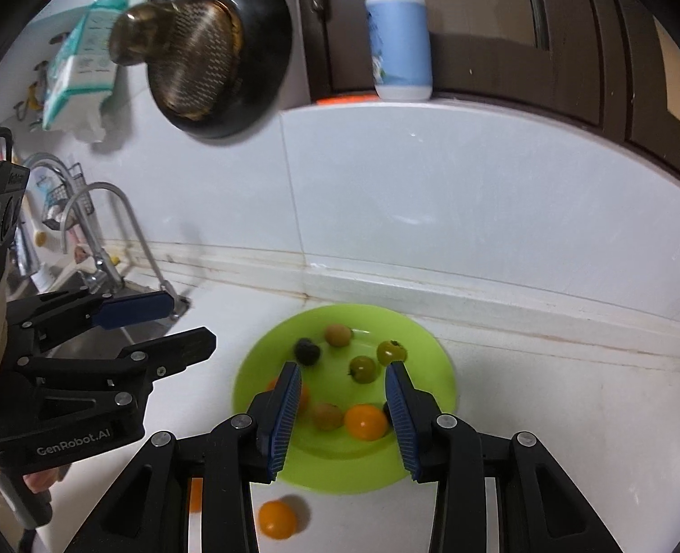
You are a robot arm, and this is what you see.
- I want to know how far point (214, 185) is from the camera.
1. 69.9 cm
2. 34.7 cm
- 2.
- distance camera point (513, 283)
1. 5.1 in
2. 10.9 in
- 2.
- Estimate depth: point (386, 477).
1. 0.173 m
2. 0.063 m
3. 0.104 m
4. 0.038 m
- 1.
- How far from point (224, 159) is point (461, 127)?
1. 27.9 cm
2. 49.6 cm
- 1.
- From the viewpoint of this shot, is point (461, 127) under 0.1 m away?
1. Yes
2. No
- 2.
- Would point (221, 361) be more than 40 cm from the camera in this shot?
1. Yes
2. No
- 2.
